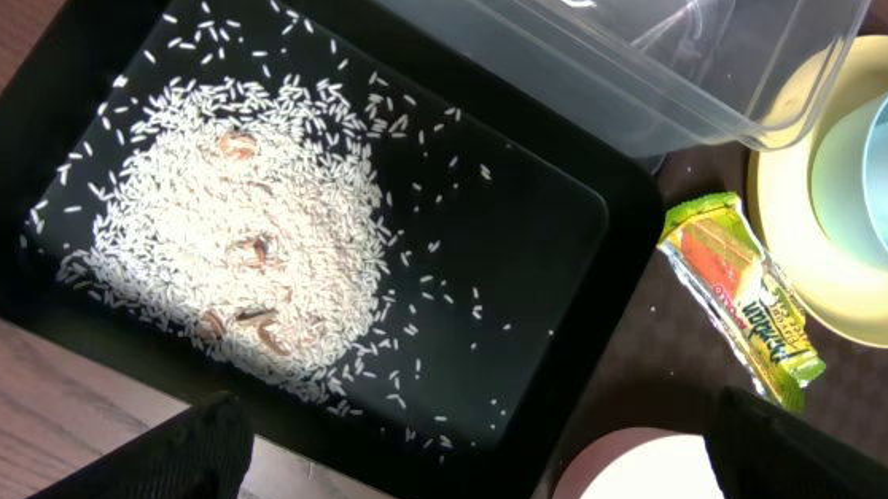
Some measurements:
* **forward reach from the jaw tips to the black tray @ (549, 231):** 18.3 centimetres
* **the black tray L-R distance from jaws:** 4.2 centimetres right
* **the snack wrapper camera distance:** 29.6 centimetres
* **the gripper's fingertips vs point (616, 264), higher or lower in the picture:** lower
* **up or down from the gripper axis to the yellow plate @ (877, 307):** down
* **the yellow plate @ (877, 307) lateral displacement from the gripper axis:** 25.1 centimetres right
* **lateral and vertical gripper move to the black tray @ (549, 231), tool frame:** 4.2 centimetres right, 5.0 centimetres down
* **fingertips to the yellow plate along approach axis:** 19.5 centimetres
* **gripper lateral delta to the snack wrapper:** 14.6 centimetres right
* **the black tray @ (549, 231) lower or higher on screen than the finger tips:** higher
